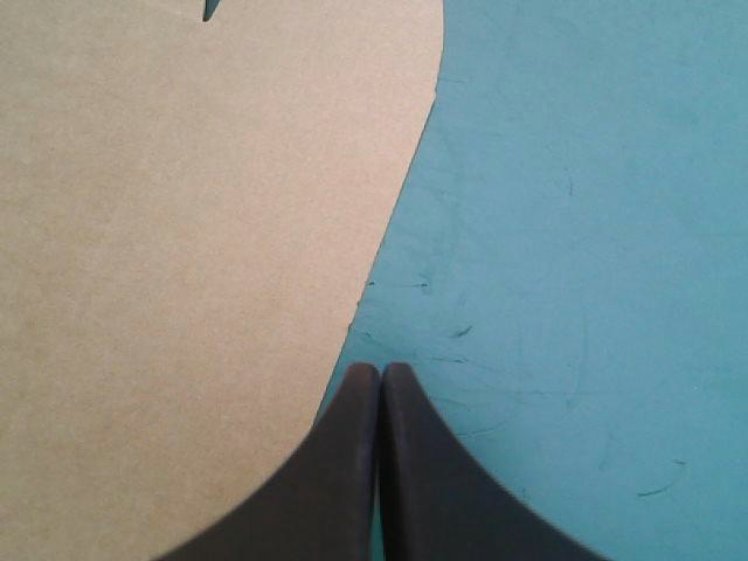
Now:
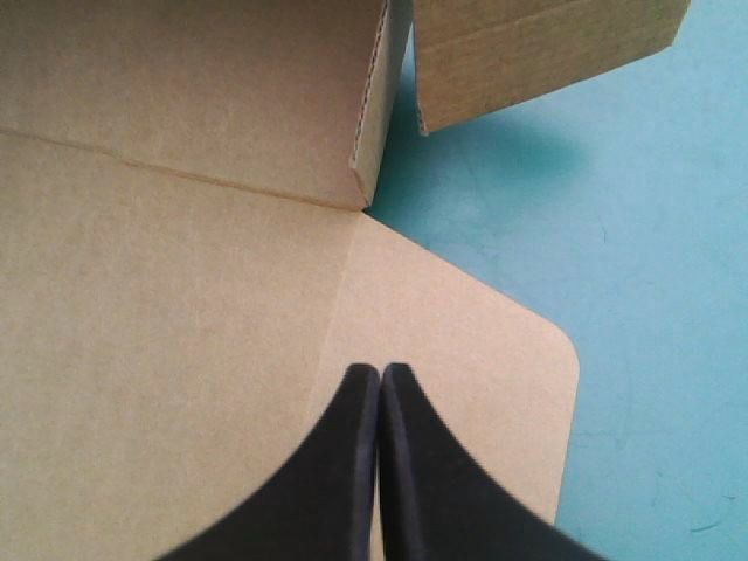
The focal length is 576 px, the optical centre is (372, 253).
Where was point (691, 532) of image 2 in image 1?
[638, 497]
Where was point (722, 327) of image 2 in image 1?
[684, 289]
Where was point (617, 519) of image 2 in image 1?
[563, 481]
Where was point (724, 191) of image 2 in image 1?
[696, 147]
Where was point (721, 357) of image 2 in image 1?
[681, 318]
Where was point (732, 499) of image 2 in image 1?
[682, 465]
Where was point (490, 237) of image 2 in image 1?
[450, 183]
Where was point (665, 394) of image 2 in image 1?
[621, 355]
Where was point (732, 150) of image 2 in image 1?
[707, 105]
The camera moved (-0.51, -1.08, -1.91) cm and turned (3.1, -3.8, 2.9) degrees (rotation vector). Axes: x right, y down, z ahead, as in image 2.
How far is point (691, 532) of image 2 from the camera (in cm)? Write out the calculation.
In image 1: (638, 497)
Lens distortion: small
Without the rotation = (638, 497) rotated by (-3.1, 3.8, -2.9) degrees = (707, 528)
Parallax in x = 707 - 691 = 16 px
Pixels from centre = 707 - 372 = 335 px
Depth = (focal length · move right - pixels from centre · move ahead) / parallax = (576 · (-0.51) - 335 · (-1.91)) / 16 = (-293.76 - (-639.85)) / 16 = 346.09 / 16 = 21.6 cm
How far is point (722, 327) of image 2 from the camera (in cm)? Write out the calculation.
In image 1: (684, 289)
Lens distortion: small
Without the rotation = (684, 289) rotated by (-3.1, 3.8, -2.9) degrees = (739, 305)
Parallax in y = 305 - 327 = -22 px
Pixels from centre = 305 - 253 = 52 px
Depth = (focal length · move down - pixels from centre · move ahead) / parallax = (576 · (-1.08) - 52 · (-1.91)) / (-22) = (-622.08 - (-99.32)) / (-22) = -522.76 / (-22) = 23.8 cm
